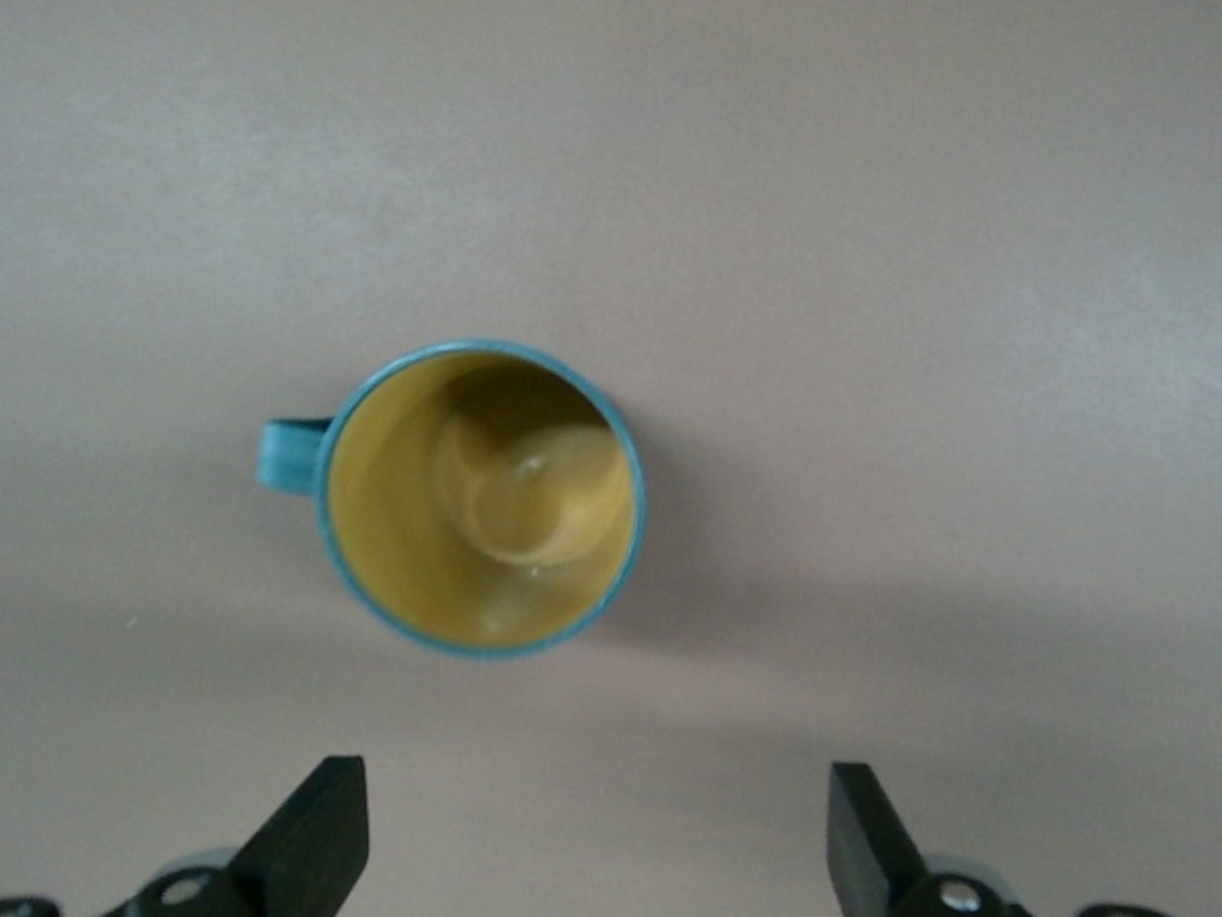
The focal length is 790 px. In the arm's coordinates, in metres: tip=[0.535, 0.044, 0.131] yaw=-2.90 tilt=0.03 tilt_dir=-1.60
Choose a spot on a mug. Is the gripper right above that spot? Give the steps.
Mug: pixel (477, 490)
Where the gripper would land: (622, 615)
Offset right in the picture ≈ -0.054 m
Offset up in the picture ≈ 0.049 m
Picture right, in the arm's axes = (cos(yaw), sin(yaw)) = (cos(-2.90), sin(-2.90)) = (-0.971, -0.239)
Picture up, in the arm's axes = (-sin(yaw), cos(yaw)) = (0.239, -0.971)
Move = offset right × picture right + offset up × picture up = -0.054 × (-0.971, -0.239) + 0.049 × (0.239, -0.971) = (0.064, -0.035) m
Goal = tip + move = (0.535, 0.044) + (0.064, -0.035) = (0.599, 0.009) m
Distance to move = √(0.064² + (-0.035)²) = 0.073 m
Lined up (within 0.02 m)? 0.073 ≥ 0.02, so no
